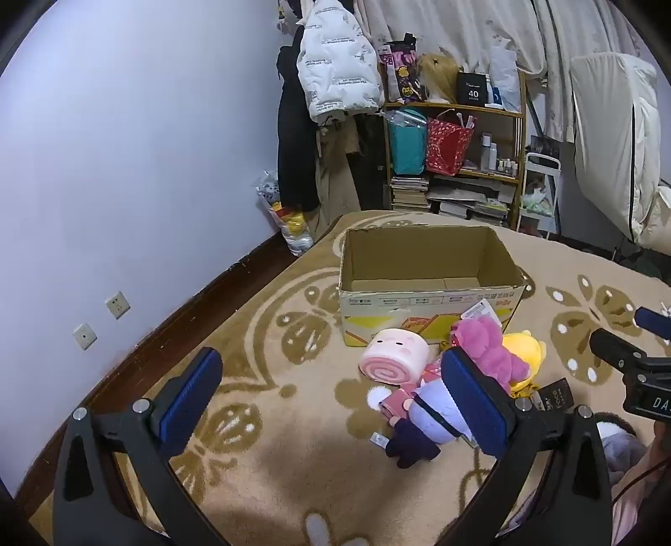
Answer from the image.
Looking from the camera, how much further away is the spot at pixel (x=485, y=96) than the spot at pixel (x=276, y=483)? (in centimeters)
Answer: 59.2
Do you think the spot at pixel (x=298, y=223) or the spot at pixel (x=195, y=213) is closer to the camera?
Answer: spot at pixel (x=195, y=213)
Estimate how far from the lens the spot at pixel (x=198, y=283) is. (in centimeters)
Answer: 111.3
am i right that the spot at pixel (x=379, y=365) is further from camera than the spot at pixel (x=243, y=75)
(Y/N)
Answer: N.
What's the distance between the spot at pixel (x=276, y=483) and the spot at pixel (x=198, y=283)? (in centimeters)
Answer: 108.8
